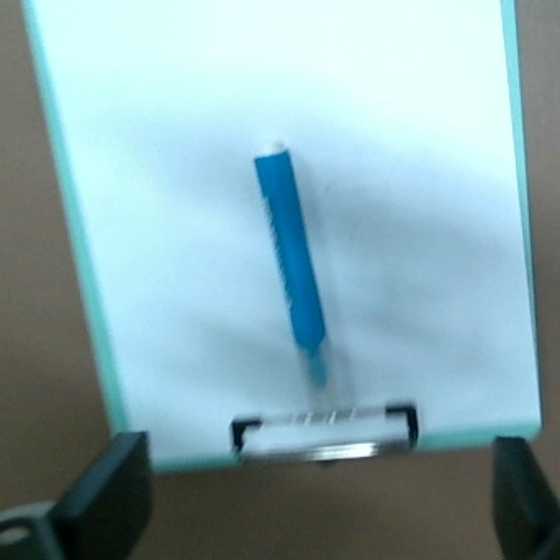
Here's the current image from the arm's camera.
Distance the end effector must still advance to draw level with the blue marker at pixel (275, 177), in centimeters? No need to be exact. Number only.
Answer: 13
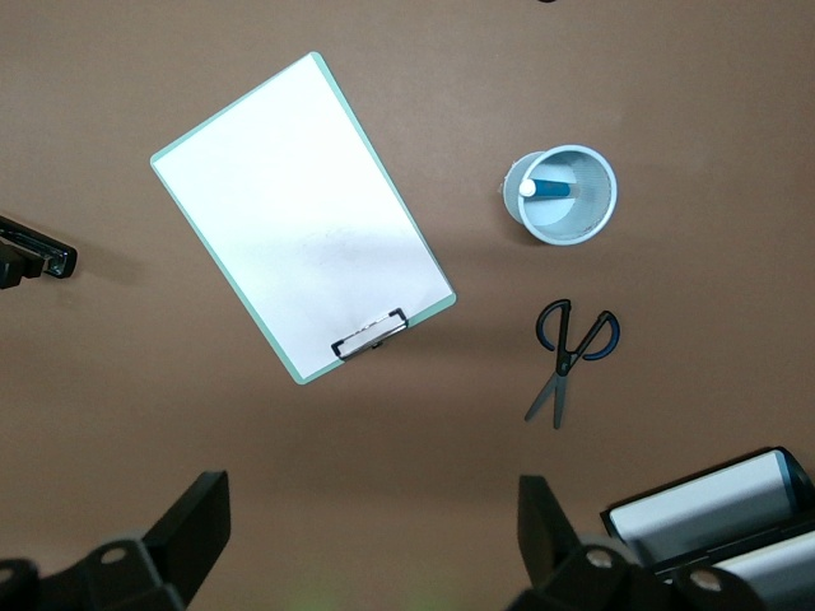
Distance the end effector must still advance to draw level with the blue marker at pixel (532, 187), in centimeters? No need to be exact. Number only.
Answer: 28
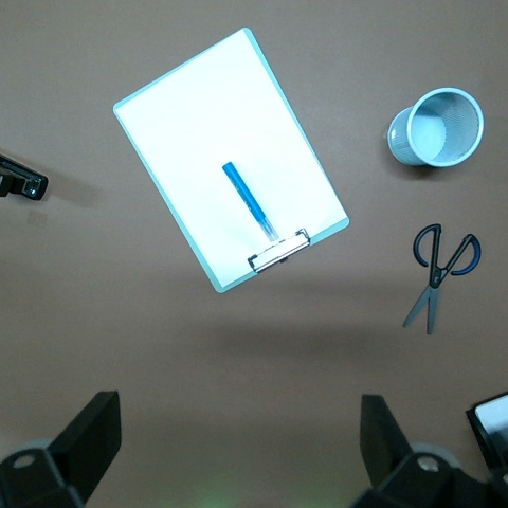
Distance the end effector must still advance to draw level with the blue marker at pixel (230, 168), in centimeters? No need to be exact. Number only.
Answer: 43
